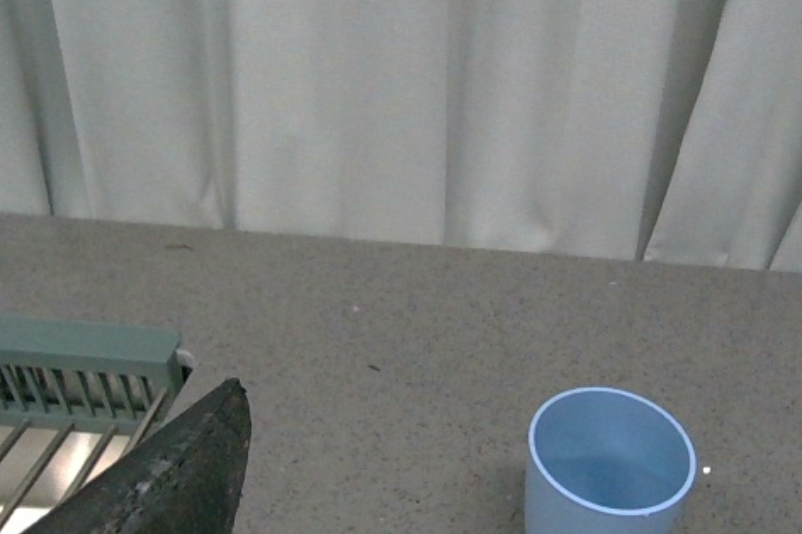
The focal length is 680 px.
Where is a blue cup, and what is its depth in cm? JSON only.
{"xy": [610, 473], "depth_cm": 37.7}
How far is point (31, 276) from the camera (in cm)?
58.5
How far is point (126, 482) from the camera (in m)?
0.074
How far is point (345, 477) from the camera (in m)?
0.428
